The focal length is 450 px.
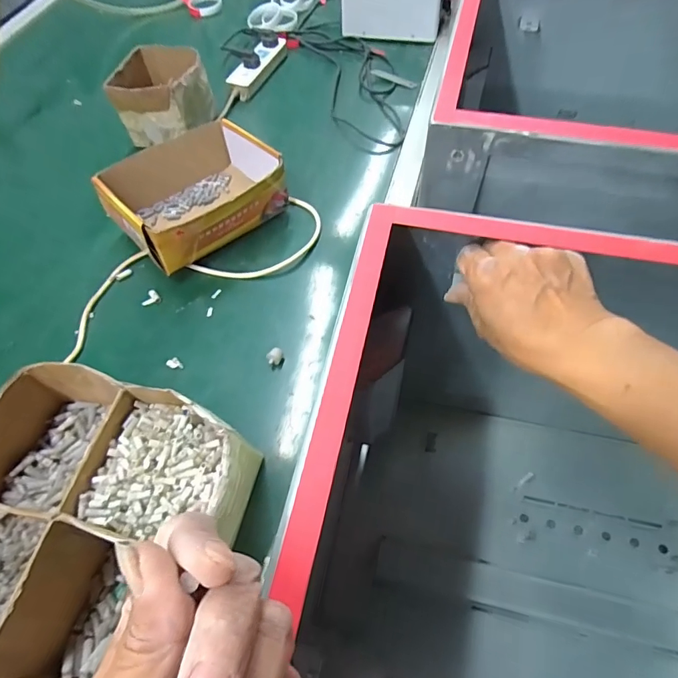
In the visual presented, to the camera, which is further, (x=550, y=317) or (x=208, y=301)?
(x=208, y=301)

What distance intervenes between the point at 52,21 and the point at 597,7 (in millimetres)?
1109

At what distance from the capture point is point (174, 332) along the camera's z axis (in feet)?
2.114

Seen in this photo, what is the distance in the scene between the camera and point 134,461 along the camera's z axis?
0.441m

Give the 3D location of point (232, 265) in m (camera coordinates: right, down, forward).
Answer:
(-0.165, -0.114, 0.701)

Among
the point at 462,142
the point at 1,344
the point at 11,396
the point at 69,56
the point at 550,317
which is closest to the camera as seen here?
the point at 550,317

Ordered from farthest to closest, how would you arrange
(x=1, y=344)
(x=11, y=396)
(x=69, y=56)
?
(x=69, y=56) > (x=1, y=344) > (x=11, y=396)

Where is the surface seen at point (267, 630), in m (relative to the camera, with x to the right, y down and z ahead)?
(-0.022, 0.089, 0.139)

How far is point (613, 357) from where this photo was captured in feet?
0.772

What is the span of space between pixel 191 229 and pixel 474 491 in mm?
484

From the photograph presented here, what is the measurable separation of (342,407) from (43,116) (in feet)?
3.713

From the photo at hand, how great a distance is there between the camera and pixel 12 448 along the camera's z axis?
49.1cm

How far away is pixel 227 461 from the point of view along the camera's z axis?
1.392 ft

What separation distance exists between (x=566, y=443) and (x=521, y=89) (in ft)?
1.481

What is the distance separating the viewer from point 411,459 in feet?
1.744

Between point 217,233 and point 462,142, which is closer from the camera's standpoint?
point 462,142

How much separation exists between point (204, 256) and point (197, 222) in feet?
0.292

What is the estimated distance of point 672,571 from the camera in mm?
455

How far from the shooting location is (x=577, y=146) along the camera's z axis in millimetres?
338

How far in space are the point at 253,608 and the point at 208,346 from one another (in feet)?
1.749

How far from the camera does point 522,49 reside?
0.551 m

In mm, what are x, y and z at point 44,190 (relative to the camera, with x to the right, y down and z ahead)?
(-680, -344, 1048)

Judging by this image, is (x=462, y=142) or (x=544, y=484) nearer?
(x=462, y=142)
